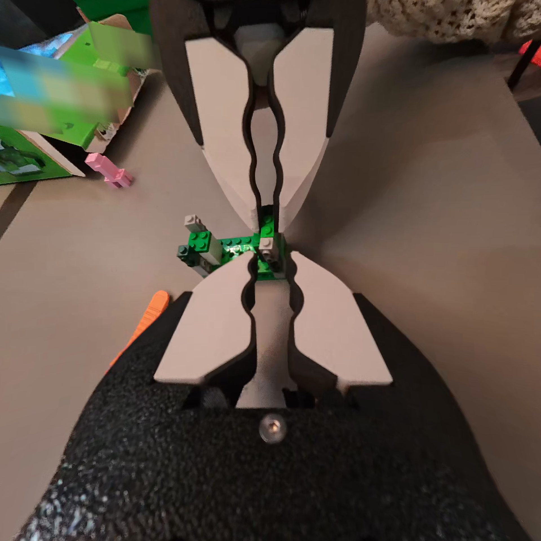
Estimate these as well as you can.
Pixel [145, 429] has a depth from the camera of 52 mm.
Of the green box at [35, 164] and the small green Lego build at [234, 244], nearest the camera position is the small green Lego build.
The depth of the small grey brick at [267, 244] is 132 mm.
Pixel [411, 385] and pixel [137, 163] differ in depth, and the closer of them is pixel [411, 385].
Pixel [121, 304] sits 203 mm from the camera.
The distance from the camera to pixel [430, 295] comes out to 146 mm.
Measured from the camera, pixel [323, 361] is 68 mm away.
The camera sees pixel [118, 239] at a depth of 239 mm.
